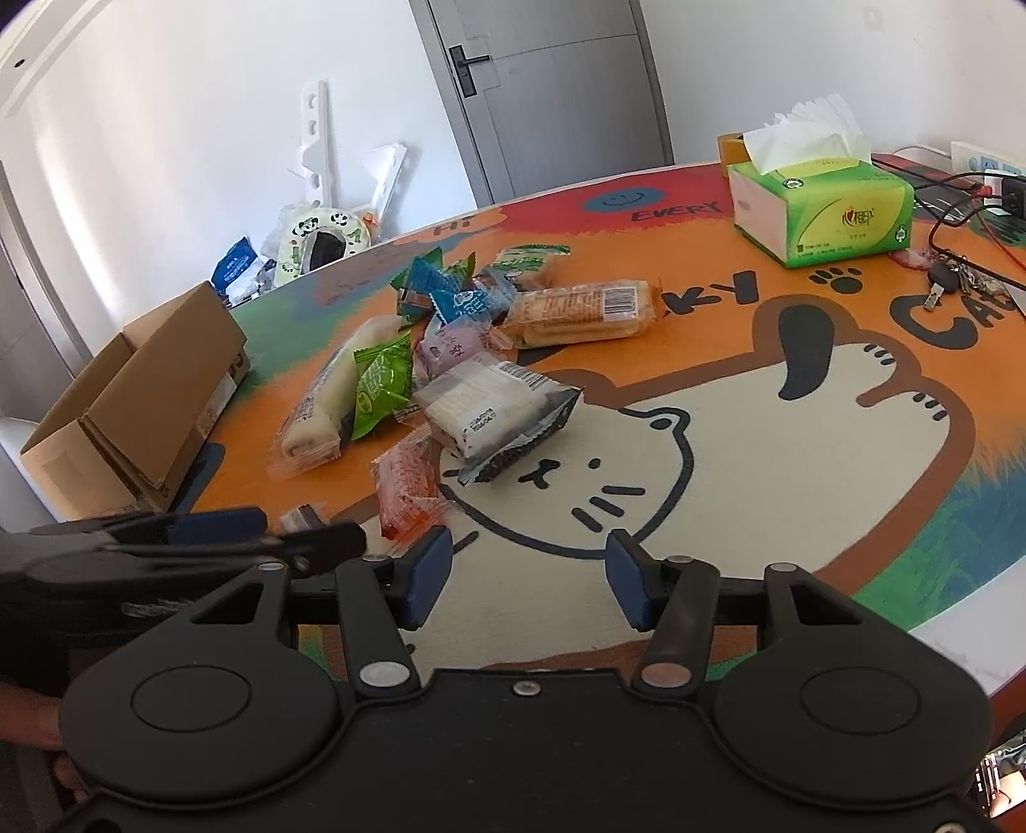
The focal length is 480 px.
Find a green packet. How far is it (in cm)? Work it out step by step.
Position in the image: (386, 366)
Endpoints: (357, 384), (411, 385)
Apparent span = √((411 - 357)² + (385 - 384)²) = 54 px
True span ≈ 3.3 cm
Distance from the camera = focal length × true span / apparent span = 480 × 3.3 / 54 = 29.3 cm
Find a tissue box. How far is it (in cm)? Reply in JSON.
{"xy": [824, 209], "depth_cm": 26.4}
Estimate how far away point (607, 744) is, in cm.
4.5
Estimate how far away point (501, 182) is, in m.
1.856
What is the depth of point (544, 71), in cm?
155.5
